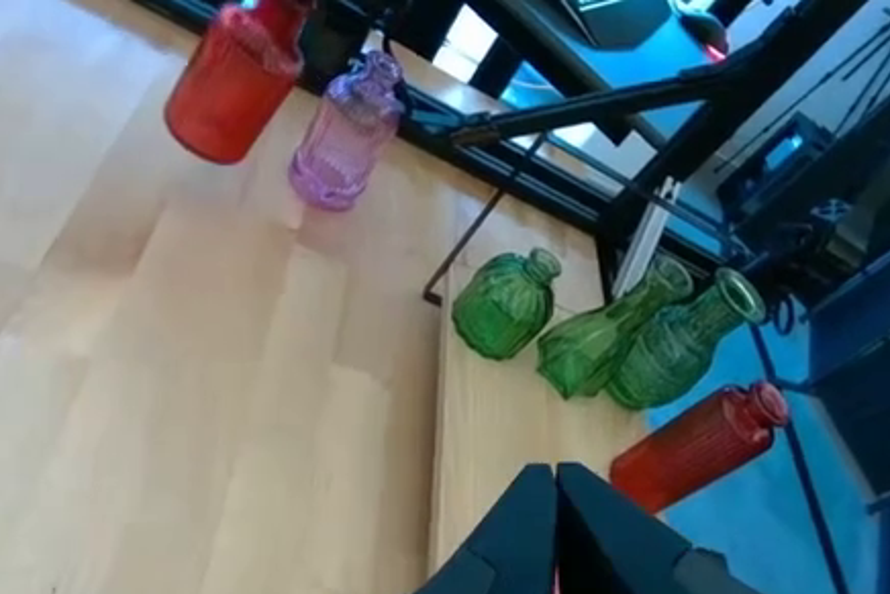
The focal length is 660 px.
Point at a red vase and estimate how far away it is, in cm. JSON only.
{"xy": [719, 435], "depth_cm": 43.6}
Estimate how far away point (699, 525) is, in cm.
194.8
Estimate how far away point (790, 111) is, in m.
3.48
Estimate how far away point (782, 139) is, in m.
3.37
